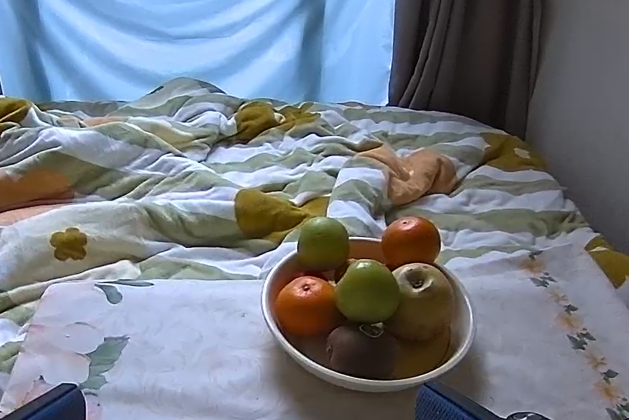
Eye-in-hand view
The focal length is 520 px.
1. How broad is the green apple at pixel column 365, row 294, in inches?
2.1
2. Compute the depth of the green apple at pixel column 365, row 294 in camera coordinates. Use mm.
405
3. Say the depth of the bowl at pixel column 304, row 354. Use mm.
431
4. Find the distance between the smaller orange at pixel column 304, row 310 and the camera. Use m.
0.433
